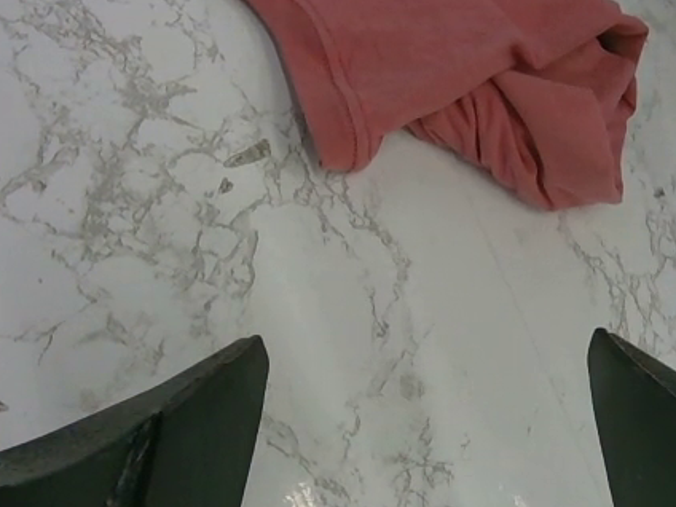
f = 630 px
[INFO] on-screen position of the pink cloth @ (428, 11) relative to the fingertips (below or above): above
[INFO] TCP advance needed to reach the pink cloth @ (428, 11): 241 mm
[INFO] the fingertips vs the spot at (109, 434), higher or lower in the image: higher
